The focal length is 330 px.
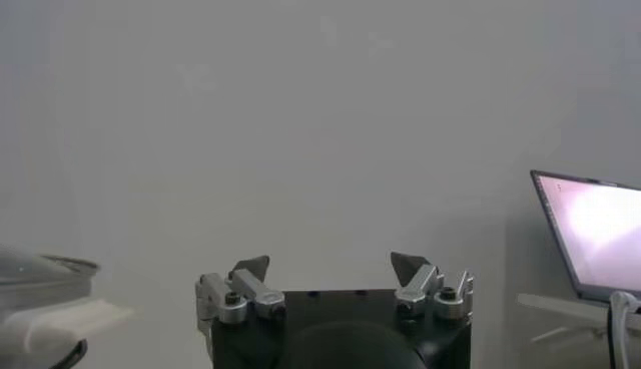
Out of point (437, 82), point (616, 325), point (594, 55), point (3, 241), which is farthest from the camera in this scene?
point (594, 55)

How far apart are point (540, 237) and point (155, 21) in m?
0.87

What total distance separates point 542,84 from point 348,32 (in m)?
0.47

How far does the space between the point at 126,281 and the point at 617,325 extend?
70.6cm

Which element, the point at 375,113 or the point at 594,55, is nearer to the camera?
the point at 375,113

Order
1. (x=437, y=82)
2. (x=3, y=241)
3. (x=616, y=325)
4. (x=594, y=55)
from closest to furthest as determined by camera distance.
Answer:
(x=616, y=325) < (x=3, y=241) < (x=437, y=82) < (x=594, y=55)

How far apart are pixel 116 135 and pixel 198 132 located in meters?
0.13

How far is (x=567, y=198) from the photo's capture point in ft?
2.15

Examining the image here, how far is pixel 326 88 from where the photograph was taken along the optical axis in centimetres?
63.2

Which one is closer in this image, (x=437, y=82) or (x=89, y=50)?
(x=89, y=50)

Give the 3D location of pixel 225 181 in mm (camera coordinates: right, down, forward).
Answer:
(-173, -15, 589)

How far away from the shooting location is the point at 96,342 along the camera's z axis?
533mm

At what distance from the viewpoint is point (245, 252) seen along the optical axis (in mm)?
591

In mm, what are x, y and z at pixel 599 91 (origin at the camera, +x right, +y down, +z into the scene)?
(661, -236, 780)

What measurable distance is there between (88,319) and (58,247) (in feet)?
1.31

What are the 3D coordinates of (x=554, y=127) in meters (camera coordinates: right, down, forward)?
(0.533, -0.144, 0.752)

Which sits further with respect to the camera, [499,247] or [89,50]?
[499,247]

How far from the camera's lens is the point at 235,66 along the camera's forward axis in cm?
59.2

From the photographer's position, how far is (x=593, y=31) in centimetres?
78.7

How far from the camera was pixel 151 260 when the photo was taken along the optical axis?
22.03 inches

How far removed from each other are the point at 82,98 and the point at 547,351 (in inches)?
34.77

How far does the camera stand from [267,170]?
606 millimetres

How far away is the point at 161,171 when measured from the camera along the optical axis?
0.57 metres
